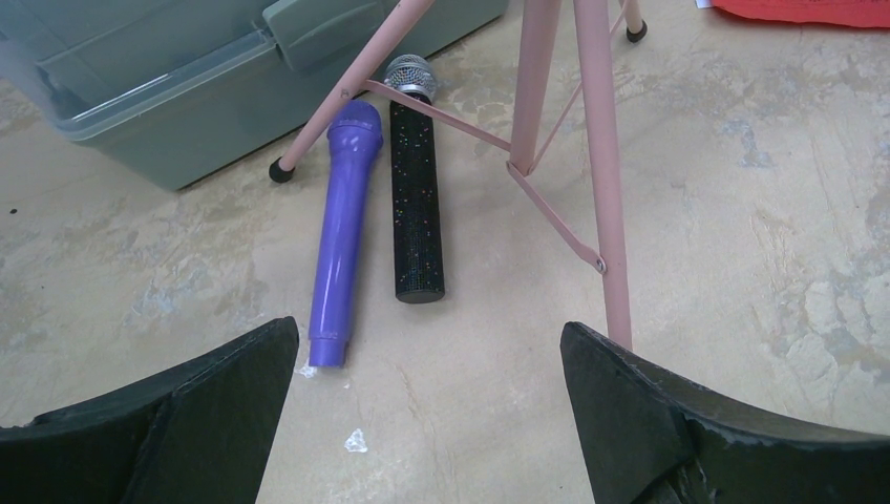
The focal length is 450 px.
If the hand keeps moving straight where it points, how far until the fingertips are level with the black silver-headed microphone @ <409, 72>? 312 millimeters from the fingertips.
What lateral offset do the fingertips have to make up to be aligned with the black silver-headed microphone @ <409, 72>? My estimate is 30 millimeters to the left.
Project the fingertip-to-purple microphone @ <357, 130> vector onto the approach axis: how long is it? Around 259 millimeters to go.
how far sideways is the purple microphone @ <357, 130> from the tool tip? About 73 millimeters to the left, I think.
